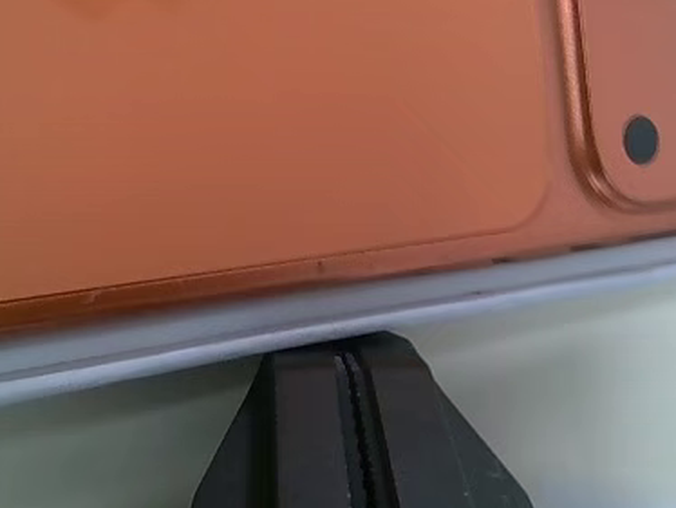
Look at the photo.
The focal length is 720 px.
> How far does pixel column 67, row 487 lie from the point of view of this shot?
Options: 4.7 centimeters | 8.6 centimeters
8.6 centimeters
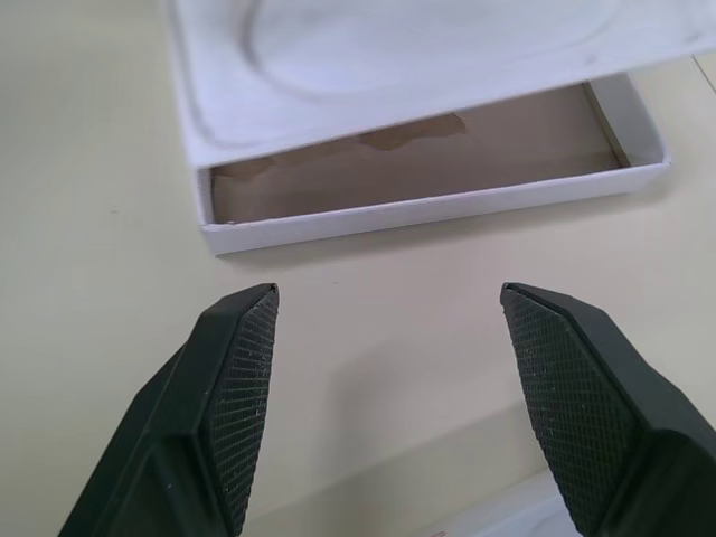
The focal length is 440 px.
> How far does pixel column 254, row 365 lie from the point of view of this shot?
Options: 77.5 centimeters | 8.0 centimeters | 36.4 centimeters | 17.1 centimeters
8.0 centimeters
